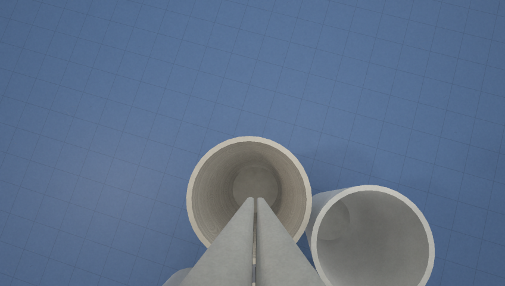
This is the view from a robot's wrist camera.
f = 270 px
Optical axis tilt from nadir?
~8 degrees.
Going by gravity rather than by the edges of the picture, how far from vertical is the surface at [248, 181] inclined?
~90 degrees.
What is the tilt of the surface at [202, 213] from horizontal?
~84 degrees.
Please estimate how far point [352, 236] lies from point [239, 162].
~11.9 cm.
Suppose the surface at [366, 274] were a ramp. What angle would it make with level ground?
~85 degrees.
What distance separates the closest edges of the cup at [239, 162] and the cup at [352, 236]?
~0.5 cm.
